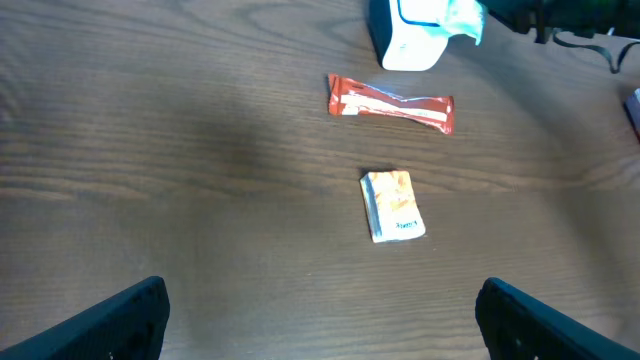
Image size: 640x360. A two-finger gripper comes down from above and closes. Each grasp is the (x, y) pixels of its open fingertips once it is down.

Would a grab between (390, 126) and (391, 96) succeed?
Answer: Yes

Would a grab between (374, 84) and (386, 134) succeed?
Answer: Yes

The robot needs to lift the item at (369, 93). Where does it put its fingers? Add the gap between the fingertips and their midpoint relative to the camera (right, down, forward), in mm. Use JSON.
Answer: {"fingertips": [[385, 89], [396, 132]], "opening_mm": 66, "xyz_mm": [87, -91, 419]}

